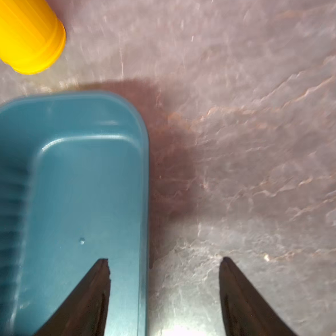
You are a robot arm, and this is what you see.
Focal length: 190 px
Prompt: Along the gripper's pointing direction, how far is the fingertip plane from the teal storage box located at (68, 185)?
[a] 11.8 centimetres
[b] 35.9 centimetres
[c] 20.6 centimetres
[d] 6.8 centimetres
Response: a

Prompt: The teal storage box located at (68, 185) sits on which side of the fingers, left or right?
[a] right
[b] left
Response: b

